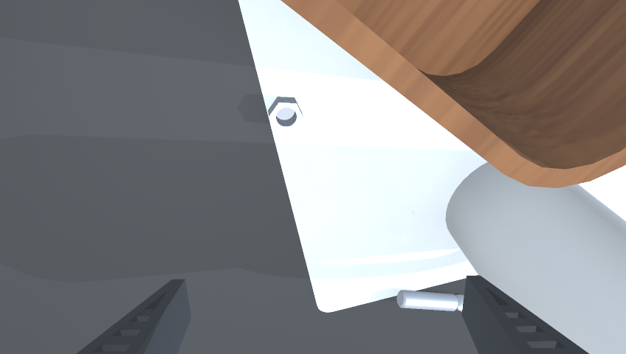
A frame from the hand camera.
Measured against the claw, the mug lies right.
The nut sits 9.9 cm from the gripper's fingertips.
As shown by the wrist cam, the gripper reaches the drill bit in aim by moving down.
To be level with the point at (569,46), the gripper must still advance 7.5 cm.
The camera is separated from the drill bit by 25.0 cm.
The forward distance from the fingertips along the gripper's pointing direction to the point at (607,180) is 14.4 cm.
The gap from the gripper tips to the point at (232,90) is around 10.5 cm.
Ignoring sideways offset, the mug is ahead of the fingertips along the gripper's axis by 6.7 cm.
